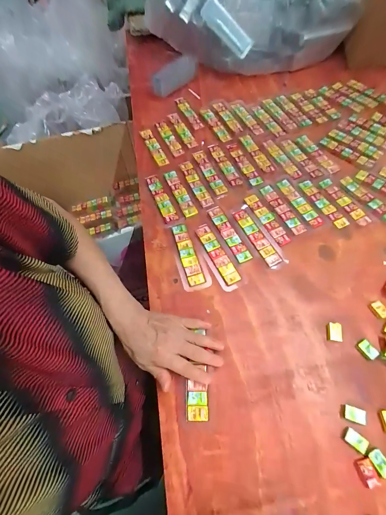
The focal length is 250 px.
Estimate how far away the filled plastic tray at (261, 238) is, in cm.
44.7
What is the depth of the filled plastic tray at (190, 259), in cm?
43.4
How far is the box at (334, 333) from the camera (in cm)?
37.4
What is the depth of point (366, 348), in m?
0.36
